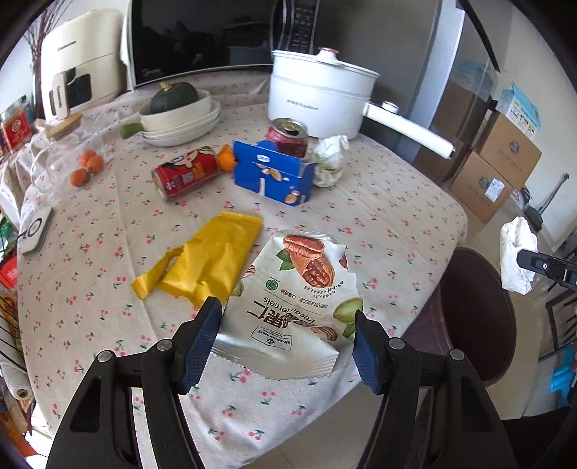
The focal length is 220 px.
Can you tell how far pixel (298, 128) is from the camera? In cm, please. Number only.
26

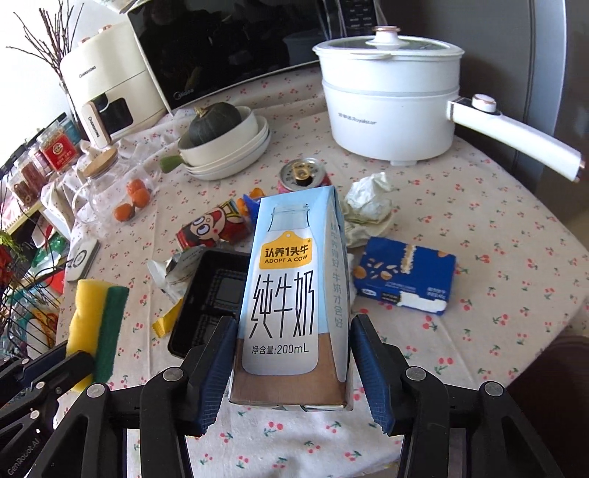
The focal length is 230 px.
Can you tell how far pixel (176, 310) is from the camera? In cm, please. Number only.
27

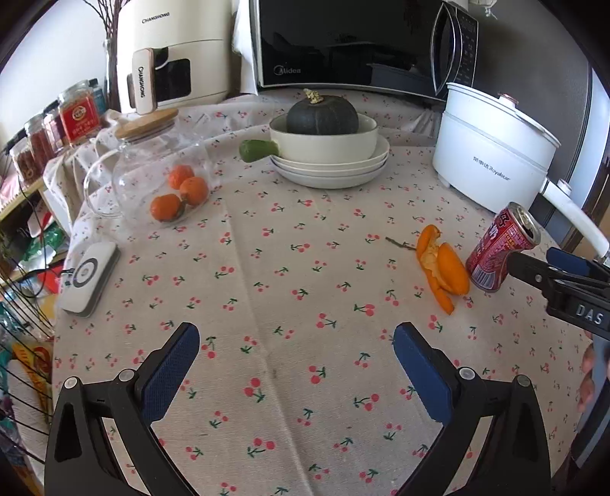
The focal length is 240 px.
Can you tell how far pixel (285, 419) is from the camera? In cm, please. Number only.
12

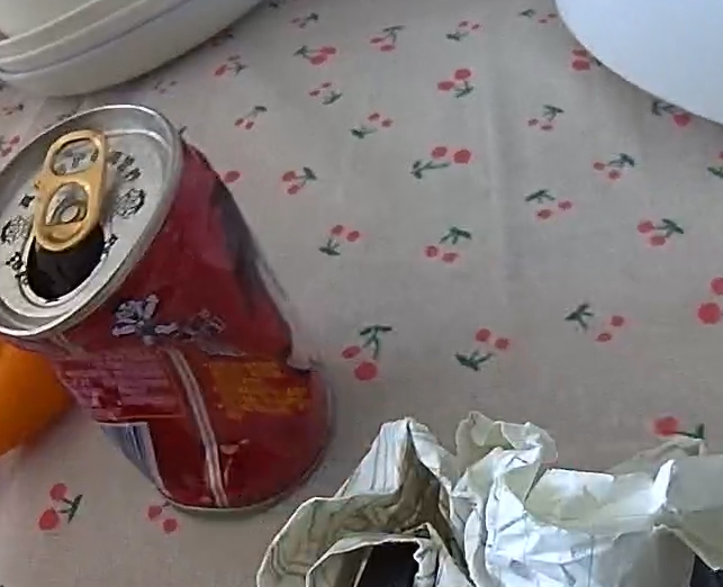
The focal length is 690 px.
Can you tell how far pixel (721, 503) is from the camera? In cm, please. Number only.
9

